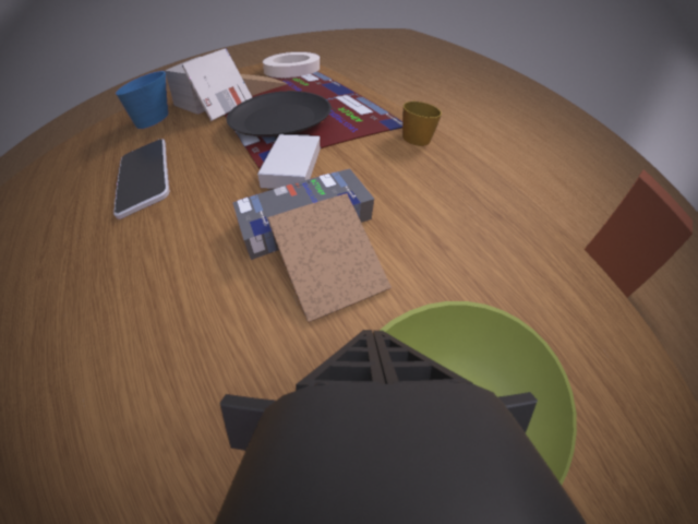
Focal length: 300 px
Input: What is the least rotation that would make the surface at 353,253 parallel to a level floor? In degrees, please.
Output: 20
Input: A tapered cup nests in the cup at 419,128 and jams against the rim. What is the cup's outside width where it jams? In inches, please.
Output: 1.8
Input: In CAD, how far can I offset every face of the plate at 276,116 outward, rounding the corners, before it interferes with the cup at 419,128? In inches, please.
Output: 3.6
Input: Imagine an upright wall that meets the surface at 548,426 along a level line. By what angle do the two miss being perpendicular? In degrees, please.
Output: 43
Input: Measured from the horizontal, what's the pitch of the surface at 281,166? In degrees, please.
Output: 0
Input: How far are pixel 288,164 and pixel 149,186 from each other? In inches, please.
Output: 6.5
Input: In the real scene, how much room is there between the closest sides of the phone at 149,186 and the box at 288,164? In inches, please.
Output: 4.2
